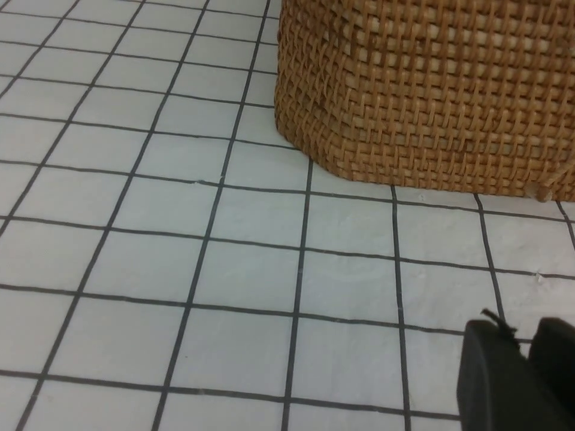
the point at (x=490, y=91) depth from viewpoint:
268 millimeters
range to the point at (x=348, y=375):
237 millimeters
the point at (x=160, y=225) rearward offset from the point at (x=13, y=347):
56 millimeters
